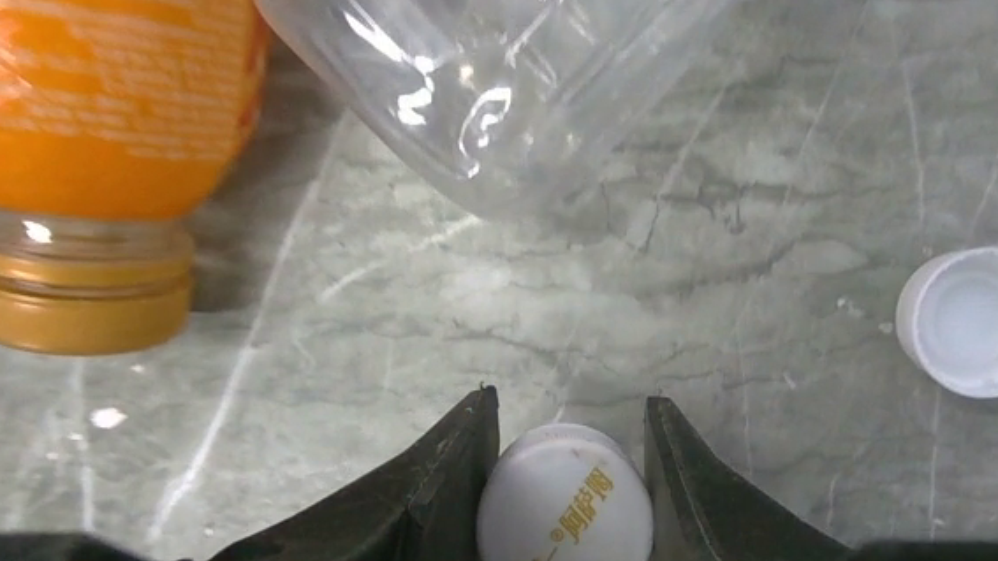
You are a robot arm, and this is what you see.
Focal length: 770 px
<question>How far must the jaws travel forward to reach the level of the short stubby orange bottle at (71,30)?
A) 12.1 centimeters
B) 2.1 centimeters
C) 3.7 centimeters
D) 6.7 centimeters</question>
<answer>C</answer>
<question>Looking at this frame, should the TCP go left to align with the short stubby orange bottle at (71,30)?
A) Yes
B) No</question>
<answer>A</answer>
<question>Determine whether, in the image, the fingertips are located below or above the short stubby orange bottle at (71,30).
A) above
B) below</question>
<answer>B</answer>
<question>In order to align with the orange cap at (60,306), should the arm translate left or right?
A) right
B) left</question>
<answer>B</answer>
